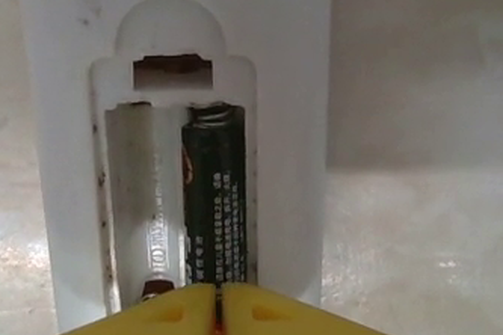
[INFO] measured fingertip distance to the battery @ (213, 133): 1.1 in
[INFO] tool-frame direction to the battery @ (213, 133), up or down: up
